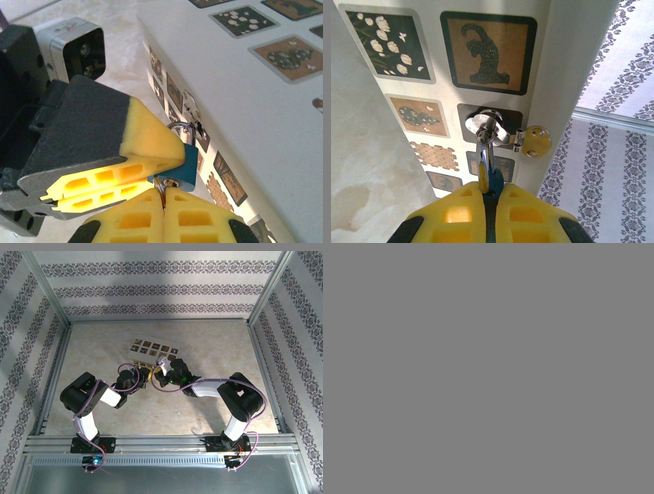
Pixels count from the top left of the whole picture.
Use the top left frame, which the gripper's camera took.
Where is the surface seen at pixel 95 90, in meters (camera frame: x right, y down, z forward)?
(-0.033, -0.016, 0.098)

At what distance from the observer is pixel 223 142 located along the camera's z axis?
0.351ft

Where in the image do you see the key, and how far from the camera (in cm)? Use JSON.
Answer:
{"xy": [162, 192], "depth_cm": 8.5}

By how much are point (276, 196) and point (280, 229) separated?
13 millimetres

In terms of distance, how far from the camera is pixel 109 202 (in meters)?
0.106

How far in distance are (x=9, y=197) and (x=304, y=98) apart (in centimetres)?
14.7

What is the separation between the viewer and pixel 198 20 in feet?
0.539

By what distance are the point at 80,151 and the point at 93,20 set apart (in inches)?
15.14

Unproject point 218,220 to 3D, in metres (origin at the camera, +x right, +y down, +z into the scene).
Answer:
(0.018, 0.031, 0.064)

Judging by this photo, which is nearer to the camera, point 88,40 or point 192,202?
point 192,202

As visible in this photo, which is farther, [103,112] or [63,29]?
[63,29]

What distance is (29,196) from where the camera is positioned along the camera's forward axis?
7.7cm

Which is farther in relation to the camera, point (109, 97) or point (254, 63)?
point (254, 63)

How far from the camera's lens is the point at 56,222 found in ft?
0.572

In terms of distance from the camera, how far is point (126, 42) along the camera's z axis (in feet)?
1.053

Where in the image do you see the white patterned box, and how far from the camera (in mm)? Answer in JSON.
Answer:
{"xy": [242, 86], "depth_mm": 120}

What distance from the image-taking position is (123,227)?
6.7cm

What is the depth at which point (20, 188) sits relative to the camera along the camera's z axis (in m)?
0.072

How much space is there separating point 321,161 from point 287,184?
0.021 m

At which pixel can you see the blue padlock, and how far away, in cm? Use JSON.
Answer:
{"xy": [185, 166], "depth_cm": 10.4}
